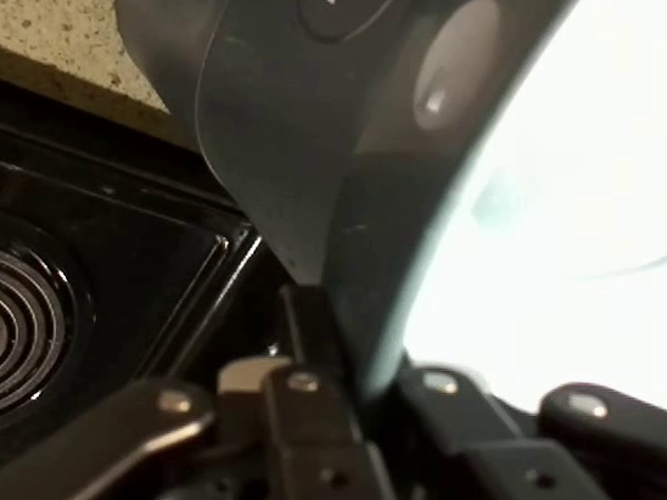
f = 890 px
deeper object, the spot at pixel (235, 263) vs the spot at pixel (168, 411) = The spot at pixel (235, 263)
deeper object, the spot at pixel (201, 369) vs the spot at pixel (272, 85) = The spot at pixel (201, 369)
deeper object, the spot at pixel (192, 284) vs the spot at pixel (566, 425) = The spot at pixel (192, 284)
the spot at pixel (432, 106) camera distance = 12.6 centimeters
